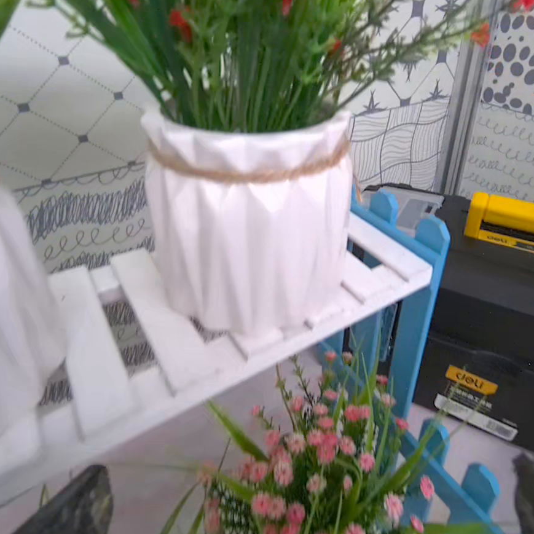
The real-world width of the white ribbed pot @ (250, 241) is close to 7.5 cm.
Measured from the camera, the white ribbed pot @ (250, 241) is 15.1 cm away.
